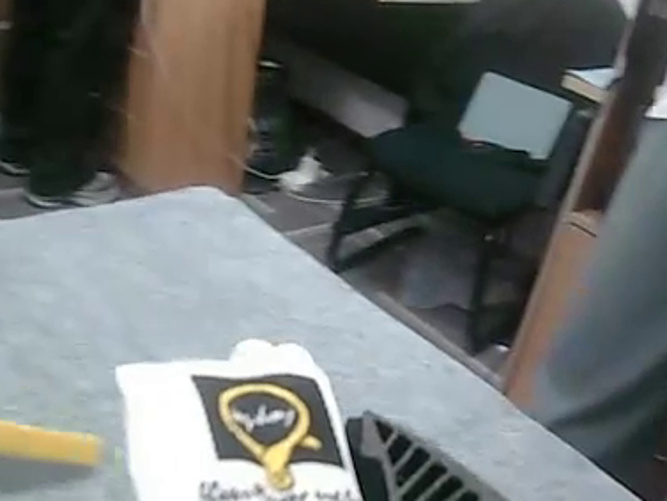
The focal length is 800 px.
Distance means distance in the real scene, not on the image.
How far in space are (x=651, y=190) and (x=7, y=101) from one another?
5.897ft

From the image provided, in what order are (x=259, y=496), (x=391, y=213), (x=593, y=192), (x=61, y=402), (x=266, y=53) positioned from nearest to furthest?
(x=259, y=496) → (x=61, y=402) → (x=593, y=192) → (x=391, y=213) → (x=266, y=53)

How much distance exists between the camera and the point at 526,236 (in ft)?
6.53

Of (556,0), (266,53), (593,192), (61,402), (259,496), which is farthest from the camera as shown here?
(266,53)

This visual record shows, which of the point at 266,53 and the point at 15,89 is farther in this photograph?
the point at 266,53

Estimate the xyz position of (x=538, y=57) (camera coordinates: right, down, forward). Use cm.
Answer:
(47.1, -44.2, 184.2)

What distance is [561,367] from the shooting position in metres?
0.98

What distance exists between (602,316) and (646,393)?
11.3cm

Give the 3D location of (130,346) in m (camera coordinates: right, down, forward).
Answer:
(-0.142, 0.067, 0.572)

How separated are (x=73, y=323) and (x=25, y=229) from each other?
134 mm

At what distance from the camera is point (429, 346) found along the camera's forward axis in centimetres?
63.4

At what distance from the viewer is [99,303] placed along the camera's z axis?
607 mm

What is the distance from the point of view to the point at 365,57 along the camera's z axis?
241.5 cm

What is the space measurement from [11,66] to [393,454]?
222.7 centimetres

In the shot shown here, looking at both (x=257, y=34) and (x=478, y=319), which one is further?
(x=257, y=34)

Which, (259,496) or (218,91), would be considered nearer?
(259,496)

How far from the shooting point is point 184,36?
2.02m

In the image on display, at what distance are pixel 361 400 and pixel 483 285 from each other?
1.32 meters

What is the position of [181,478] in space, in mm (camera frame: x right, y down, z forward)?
(-19, 28, 98)

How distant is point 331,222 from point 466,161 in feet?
1.68

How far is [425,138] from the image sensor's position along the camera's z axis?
192.3 cm

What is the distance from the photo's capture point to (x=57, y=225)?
0.69 meters

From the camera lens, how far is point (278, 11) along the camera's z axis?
100.02 inches
